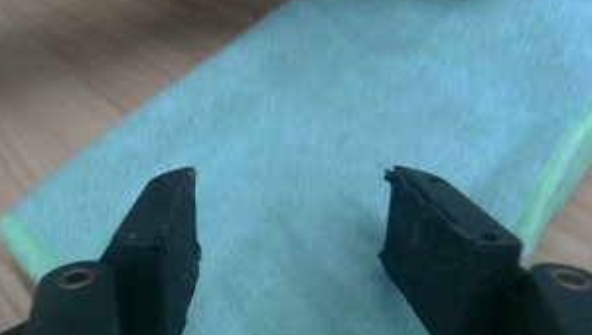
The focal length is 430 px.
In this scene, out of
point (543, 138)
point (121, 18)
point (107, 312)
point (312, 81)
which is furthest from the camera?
point (121, 18)

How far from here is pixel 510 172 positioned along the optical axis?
0.142m

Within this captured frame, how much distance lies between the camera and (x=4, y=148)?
158mm

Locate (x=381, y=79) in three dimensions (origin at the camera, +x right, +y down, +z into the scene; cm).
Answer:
(3.2, -3.3, 16.8)

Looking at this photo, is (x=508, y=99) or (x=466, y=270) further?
(x=508, y=99)

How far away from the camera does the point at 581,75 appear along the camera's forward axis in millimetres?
162

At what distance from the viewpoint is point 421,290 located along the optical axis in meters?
0.085

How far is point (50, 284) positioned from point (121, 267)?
0.034ft

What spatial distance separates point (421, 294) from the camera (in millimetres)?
85

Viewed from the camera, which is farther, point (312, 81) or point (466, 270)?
point (312, 81)

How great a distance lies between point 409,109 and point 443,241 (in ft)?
0.293

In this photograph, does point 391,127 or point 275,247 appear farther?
point 391,127

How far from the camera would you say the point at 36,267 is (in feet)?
0.420

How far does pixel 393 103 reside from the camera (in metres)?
0.161

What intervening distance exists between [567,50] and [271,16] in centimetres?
11.7

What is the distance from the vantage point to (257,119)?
0.159 meters

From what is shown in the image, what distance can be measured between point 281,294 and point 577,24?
15.5cm

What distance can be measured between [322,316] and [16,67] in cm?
17.5

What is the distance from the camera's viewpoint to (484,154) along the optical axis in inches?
5.74

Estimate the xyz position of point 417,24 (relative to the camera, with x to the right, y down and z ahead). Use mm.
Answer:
(50, -59, 184)

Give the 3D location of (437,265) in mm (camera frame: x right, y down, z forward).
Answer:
(25, 18, 79)

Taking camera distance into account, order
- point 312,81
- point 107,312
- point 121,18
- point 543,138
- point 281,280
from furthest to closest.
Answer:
point 121,18, point 312,81, point 543,138, point 281,280, point 107,312
